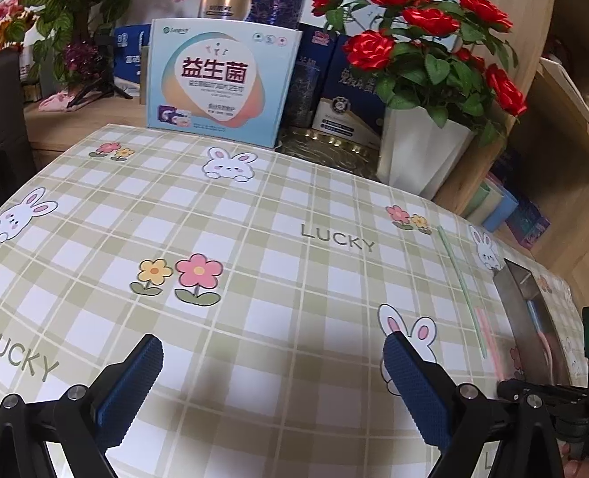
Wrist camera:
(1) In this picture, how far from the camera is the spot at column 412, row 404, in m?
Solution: I'd say 0.076 m.
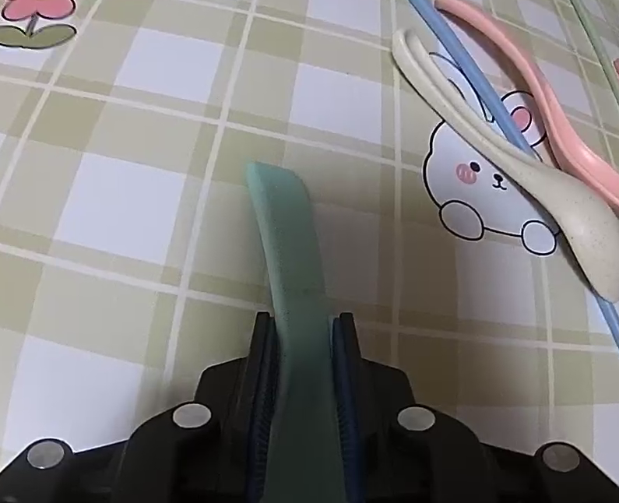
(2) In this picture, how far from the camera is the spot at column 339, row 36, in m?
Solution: I'd say 0.192 m.
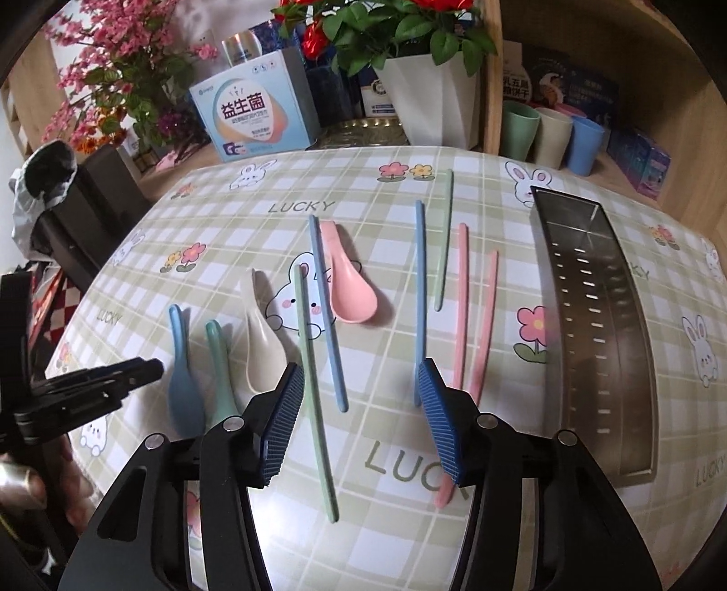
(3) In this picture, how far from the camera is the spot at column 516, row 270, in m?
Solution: I'd say 0.233 m.
